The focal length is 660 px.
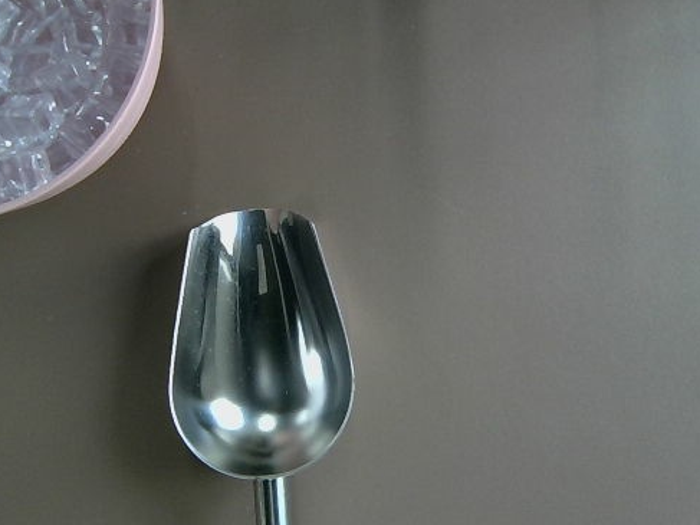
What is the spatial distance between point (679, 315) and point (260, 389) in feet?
0.817

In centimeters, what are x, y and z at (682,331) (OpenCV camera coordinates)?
(19.7, 4.1, 39.6)

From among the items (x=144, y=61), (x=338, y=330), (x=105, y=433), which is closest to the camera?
(x=144, y=61)

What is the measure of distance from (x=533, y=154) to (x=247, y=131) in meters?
0.170

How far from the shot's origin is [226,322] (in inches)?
14.42

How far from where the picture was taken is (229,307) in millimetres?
369

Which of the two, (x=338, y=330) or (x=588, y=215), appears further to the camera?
(x=588, y=215)

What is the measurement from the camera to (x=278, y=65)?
393 millimetres

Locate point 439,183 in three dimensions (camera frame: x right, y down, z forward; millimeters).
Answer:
(53, -47, 394)

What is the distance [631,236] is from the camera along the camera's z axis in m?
0.396

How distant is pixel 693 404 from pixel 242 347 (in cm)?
26.7

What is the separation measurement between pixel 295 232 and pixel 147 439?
15.1cm

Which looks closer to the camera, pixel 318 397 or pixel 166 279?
pixel 318 397

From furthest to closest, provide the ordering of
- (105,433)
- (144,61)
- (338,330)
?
1. (105,433)
2. (338,330)
3. (144,61)

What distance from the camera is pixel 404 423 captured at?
0.391m

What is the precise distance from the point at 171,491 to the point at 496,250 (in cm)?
23.8

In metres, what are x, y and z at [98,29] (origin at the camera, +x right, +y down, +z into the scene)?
(-0.128, -0.119, 0.338)

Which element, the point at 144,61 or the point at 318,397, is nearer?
the point at 144,61

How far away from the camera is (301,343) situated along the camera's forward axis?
0.364 m

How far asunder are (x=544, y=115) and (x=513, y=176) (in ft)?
0.131

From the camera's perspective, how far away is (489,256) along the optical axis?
1.293ft

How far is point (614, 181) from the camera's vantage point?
0.397 meters

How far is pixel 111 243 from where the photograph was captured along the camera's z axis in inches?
15.32
